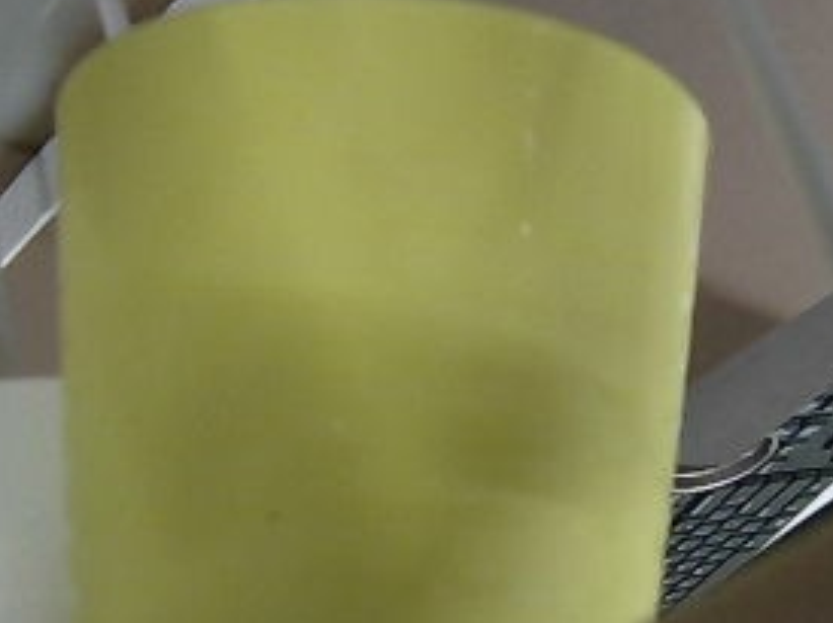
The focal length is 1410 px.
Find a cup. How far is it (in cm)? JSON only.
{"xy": [381, 229], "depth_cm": 13.2}
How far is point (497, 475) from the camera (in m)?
0.131
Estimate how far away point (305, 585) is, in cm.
12.7
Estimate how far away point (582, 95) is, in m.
0.139
